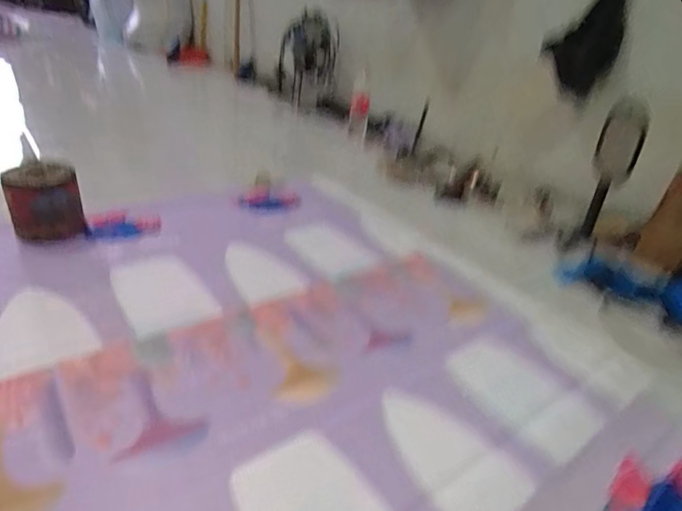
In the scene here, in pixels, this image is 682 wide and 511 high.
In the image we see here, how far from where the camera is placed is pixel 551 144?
1.672 metres

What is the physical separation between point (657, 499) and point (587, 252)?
0.749 meters

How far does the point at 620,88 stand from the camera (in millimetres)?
1443

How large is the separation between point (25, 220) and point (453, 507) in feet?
3.337

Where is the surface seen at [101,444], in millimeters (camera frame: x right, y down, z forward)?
(-333, 263, 643)

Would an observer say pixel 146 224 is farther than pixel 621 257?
No

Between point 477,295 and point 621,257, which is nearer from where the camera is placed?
point 477,295

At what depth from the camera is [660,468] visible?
0.710m

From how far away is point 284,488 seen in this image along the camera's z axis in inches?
24.05

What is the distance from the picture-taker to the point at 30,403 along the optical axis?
26.57 inches

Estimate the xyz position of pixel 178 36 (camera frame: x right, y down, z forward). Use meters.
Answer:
(-0.891, -1.202, 2.538)

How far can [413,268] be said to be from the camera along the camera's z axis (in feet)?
3.627

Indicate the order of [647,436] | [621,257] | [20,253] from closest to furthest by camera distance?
[647,436] → [20,253] → [621,257]

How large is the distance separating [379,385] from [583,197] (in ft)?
3.879

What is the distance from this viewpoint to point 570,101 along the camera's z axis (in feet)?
5.190

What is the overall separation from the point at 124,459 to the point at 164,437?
0.056 metres

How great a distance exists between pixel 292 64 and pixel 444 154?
3.732 ft

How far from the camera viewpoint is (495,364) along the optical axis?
0.877m

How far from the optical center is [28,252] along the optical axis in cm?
100.5

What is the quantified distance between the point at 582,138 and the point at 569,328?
34.39 inches

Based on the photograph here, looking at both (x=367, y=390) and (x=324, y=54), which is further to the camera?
(x=324, y=54)

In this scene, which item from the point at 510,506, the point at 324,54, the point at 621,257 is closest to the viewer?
the point at 510,506

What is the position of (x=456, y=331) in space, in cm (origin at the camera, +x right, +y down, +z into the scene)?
(23.6, 15.5, 94.1)
